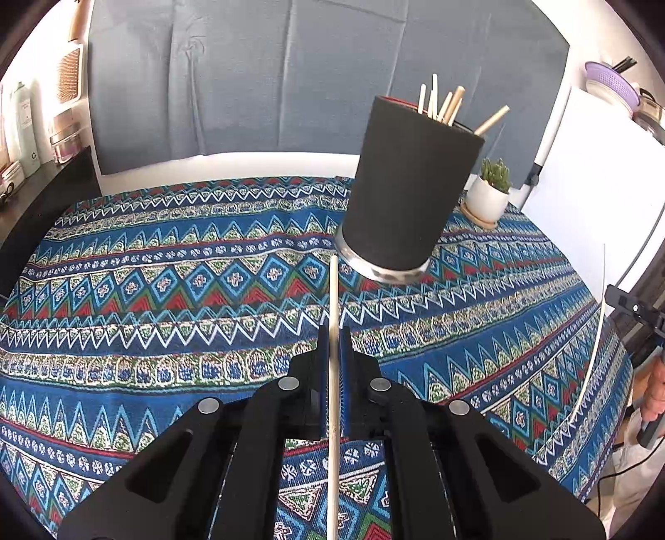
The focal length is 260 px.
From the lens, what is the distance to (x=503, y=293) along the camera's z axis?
0.920ft

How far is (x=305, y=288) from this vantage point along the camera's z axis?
0.757ft

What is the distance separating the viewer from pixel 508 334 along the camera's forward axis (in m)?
0.234

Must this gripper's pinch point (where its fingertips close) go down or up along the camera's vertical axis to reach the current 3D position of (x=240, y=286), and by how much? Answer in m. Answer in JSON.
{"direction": "up", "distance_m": 0.021}

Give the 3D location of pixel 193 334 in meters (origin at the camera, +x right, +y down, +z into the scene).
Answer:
(-0.109, 0.050, 0.179)

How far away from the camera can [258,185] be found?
0.346 m

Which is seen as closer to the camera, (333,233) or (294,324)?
(294,324)

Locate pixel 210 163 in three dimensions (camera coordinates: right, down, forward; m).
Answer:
(-0.227, -0.202, 0.414)

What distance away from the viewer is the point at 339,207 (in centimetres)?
34.3

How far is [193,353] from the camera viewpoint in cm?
16.7

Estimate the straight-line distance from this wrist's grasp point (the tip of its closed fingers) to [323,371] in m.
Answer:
0.044

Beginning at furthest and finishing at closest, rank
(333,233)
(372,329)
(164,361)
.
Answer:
(333,233) > (372,329) > (164,361)

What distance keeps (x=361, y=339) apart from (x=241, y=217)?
20.0cm

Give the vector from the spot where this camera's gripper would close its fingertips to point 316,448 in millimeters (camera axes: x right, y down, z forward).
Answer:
(-10, 81, 8)

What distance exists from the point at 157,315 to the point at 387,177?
8.94 inches

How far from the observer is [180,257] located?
9.06 inches

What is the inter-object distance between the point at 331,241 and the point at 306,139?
0.268 meters

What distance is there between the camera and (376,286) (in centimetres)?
25.0

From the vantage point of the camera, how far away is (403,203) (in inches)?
8.06

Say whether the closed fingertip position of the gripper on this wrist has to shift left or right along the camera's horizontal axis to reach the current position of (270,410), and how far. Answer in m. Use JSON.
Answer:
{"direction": "left", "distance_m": 0.017}

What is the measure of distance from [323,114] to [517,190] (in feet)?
2.316

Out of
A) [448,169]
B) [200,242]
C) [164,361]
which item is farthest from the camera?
[200,242]

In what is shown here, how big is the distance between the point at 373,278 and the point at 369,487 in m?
0.192

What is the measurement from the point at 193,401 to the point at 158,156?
444 mm

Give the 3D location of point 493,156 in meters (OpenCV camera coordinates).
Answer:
(0.450, -0.319, 0.557)

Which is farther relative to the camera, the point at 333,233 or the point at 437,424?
the point at 333,233
